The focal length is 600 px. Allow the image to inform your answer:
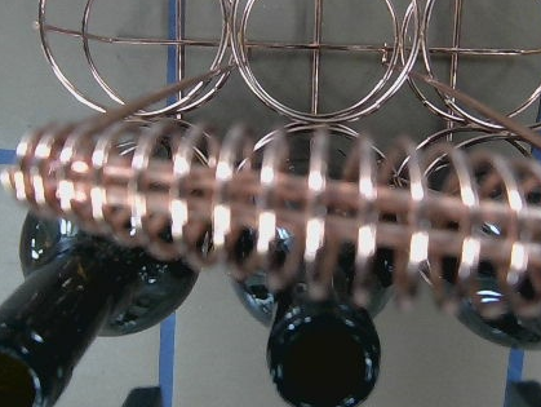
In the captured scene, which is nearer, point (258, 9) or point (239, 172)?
point (239, 172)

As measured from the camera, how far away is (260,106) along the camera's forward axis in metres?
0.39

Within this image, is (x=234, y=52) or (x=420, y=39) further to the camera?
(x=234, y=52)

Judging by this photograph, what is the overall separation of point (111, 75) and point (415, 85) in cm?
19.5

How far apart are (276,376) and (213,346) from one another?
0.28 m

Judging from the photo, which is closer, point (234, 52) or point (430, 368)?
point (234, 52)

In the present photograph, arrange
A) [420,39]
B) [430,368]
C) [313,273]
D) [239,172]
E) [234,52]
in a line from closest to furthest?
[239,172] < [313,273] < [420,39] < [234,52] < [430,368]

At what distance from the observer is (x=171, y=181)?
2.87 inches

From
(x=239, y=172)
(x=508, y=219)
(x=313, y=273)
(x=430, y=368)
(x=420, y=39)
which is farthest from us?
(x=430, y=368)

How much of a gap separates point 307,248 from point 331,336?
0.03 meters

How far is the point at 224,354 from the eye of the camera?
1.374 ft

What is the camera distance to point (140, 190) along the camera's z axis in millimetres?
74

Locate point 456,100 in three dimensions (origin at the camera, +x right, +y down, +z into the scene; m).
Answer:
(0.120, -0.067, 0.382)

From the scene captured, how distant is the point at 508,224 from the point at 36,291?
129mm

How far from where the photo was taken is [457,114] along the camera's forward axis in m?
0.38

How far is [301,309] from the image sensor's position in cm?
15.0

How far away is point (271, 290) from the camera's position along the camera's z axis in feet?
0.72

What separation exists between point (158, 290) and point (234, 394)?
8.65 inches

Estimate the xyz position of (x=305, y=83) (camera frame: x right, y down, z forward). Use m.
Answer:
(0.022, -0.077, 0.384)

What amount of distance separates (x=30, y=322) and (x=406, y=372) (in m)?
0.32

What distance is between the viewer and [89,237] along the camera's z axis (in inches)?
8.62

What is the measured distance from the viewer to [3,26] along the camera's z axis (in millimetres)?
387

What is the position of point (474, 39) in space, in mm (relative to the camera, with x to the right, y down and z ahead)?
(130, -104, 375)
